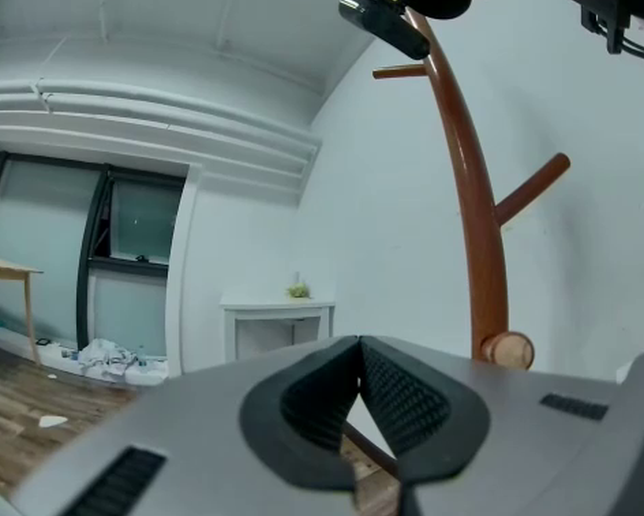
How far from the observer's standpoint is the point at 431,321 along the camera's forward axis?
59.3 cm

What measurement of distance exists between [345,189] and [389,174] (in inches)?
16.26

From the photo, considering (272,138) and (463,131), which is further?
(272,138)

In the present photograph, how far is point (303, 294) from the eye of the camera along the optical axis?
1636mm

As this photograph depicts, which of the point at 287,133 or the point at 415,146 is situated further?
the point at 287,133

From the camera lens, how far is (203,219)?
1.838 meters

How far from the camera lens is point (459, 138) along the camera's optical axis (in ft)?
0.340

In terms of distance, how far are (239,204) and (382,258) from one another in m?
1.650

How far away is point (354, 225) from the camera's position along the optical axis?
1.086 meters

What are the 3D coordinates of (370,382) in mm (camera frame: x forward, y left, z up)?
(94, -22, -63)

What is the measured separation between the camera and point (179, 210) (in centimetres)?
175.8

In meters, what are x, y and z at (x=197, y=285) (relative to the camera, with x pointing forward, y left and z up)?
(1.770, 1.128, -0.263)

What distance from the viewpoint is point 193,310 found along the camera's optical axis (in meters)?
1.737

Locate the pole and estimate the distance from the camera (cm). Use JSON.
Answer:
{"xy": [472, 190], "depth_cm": 9.9}

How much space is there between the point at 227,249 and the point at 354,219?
1344mm

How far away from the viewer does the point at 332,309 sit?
1.252 metres

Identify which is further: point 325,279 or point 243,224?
point 243,224

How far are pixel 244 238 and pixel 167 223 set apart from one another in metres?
0.939
